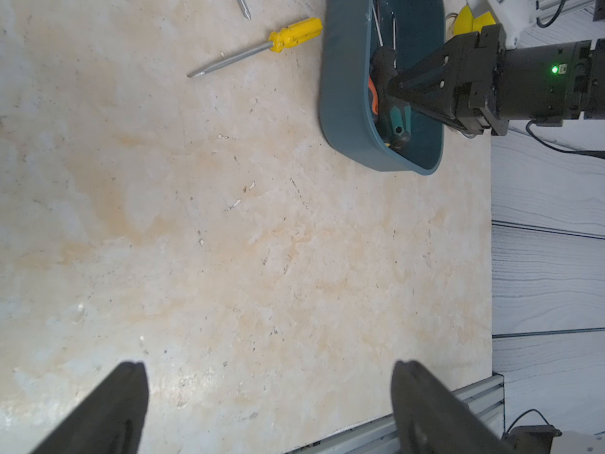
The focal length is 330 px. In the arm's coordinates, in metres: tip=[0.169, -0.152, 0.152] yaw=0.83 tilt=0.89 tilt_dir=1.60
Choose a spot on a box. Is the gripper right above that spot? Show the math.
Box: pixel (348, 26)
Where the gripper would land: (105, 290)
Offset right in the image ≈ 0.195 m
Offset up in the image ≈ 0.212 m
Image right, in the arm's axes = (cos(yaw), sin(yaw)) = (cos(0.83), sin(0.83)) = (0.675, 0.738)
Image up, in the arm's axes = (-sin(yaw), cos(yaw)) = (-0.738, 0.675)
Move = offset right × image right + offset up × image up = 0.195 × (0.675, 0.738) + 0.212 × (-0.738, 0.675) = (-0.025, 0.287) m
Target = tip + move = (0.169, -0.152) + (-0.025, 0.287) = (0.144, 0.135) m
Distance to move = √((-0.025)² + 0.287²) = 0.288 m
Lined up (within 0.02 m)? 0.288 ≥ 0.02, so no
